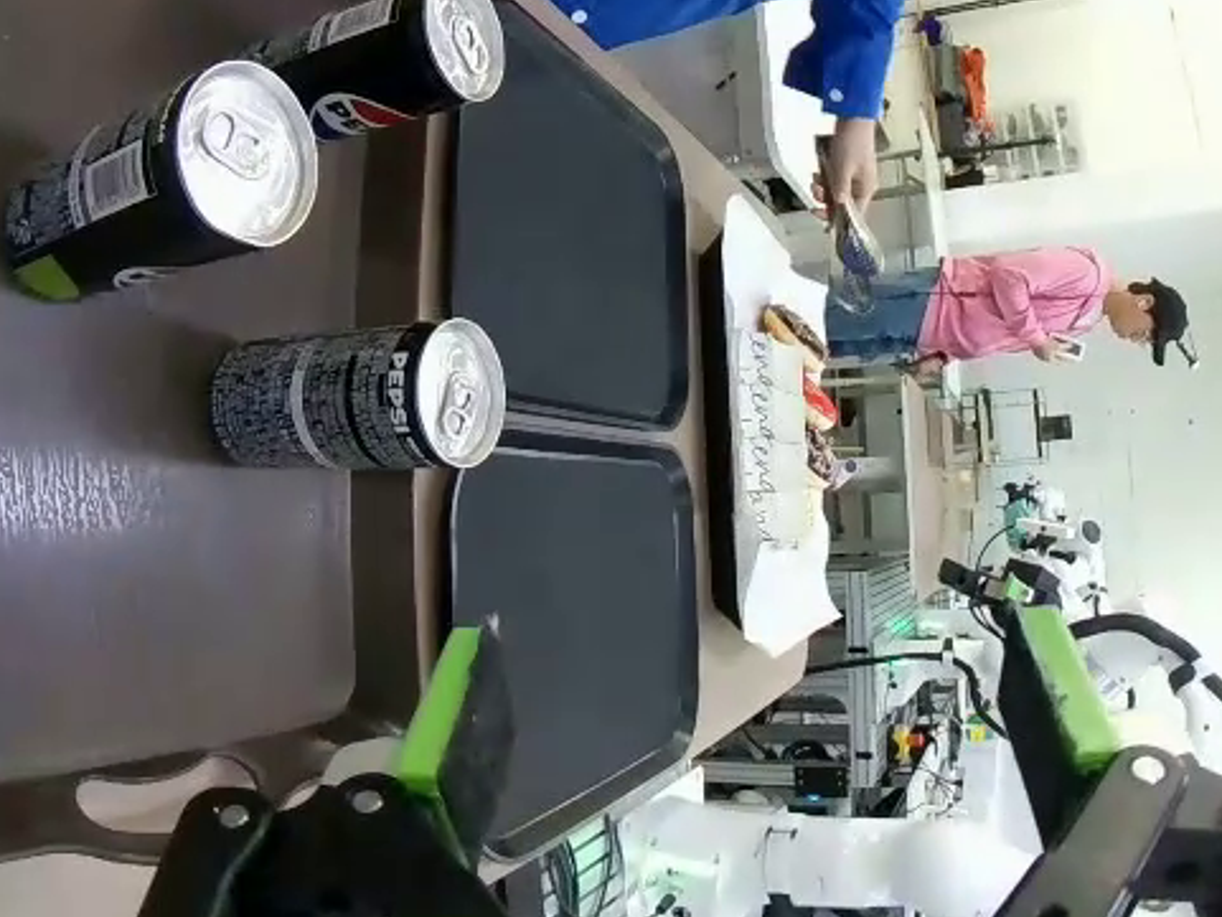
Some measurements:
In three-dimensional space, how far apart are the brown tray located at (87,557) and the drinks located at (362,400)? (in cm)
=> 12.2cm
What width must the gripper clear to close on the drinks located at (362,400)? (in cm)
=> 4.9cm
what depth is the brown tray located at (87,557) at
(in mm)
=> 267mm
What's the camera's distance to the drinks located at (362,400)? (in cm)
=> 29.1cm
